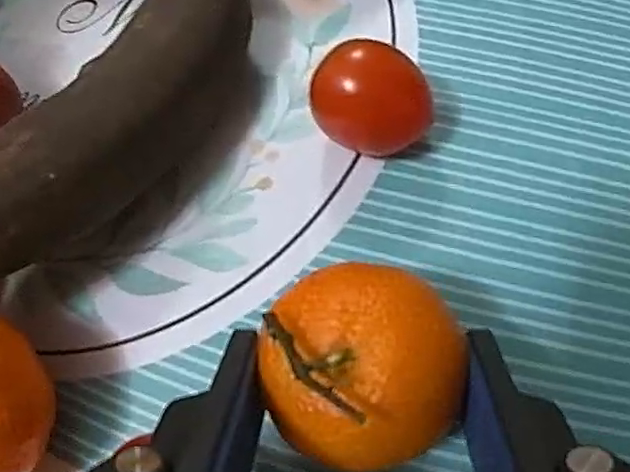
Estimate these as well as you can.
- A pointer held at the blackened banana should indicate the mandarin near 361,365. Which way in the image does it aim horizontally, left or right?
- right
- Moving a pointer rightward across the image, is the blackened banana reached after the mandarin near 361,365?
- no
